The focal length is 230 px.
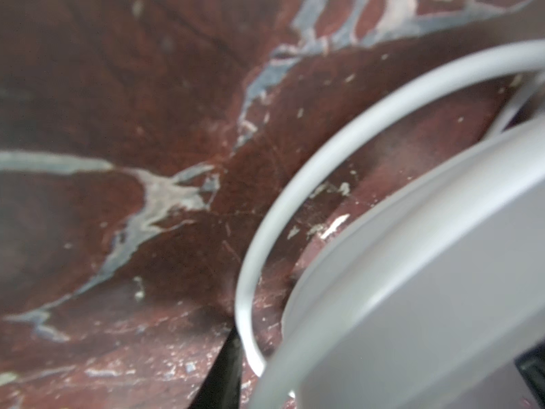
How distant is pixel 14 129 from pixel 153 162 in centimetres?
2.2

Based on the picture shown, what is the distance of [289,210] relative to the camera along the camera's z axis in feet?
0.219

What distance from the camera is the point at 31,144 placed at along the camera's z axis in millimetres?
43

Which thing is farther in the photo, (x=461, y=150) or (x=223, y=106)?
(x=461, y=150)

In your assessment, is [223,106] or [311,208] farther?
[311,208]

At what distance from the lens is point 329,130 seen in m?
0.063

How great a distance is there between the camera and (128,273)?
6.4cm

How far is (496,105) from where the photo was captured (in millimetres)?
80

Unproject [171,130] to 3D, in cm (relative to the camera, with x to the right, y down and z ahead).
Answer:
(-2.2, -1.5, 5.0)

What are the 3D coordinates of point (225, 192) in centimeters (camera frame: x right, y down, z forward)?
(-1.3, -0.3, 6.2)

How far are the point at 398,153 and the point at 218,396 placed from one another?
87 mm

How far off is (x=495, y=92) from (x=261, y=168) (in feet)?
0.275

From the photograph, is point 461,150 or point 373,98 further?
point 461,150

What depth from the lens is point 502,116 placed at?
0.083 meters

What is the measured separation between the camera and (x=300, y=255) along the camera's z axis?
0.085 metres

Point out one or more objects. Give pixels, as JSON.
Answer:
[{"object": "broad band", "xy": [445, 265]}, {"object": "thin white band", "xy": [249, 283]}]

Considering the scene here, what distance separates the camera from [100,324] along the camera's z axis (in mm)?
70

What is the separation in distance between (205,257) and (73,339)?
0.148 ft
